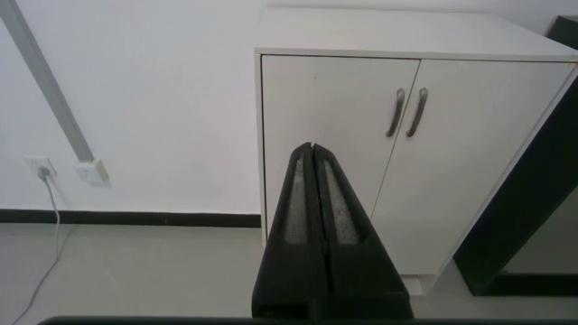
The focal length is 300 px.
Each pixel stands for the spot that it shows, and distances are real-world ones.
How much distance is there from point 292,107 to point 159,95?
43.7 centimetres

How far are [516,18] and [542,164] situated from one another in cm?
32.6

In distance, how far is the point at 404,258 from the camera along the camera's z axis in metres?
0.753

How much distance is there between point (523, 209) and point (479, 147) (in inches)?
12.42

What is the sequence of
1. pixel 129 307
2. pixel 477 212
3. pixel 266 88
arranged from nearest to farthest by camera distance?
pixel 266 88 → pixel 477 212 → pixel 129 307

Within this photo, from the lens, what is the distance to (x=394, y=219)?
652mm

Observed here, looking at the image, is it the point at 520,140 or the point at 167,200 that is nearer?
the point at 520,140

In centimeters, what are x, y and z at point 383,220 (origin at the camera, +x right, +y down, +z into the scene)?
(20.9, 12.0, 65.1)

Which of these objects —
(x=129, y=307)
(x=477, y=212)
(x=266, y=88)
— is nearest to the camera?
(x=266, y=88)

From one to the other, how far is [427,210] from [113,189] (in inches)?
35.59

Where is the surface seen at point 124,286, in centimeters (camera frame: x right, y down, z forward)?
(-48.9, 36.1, 88.6)

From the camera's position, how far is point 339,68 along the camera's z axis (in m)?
0.423

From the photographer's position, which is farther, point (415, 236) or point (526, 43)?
point (415, 236)

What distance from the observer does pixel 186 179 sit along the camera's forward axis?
91.0cm

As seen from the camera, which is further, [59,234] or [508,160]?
[59,234]

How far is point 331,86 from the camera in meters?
0.440

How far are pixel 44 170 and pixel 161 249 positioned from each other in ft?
1.373

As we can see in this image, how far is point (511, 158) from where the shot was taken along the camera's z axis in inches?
21.37

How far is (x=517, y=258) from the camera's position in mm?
776

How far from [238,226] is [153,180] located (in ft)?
1.047

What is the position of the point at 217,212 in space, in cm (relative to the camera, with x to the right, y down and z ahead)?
(-23.8, 15.7, 100.4)

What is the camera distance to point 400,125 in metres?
0.490

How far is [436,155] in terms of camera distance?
536mm
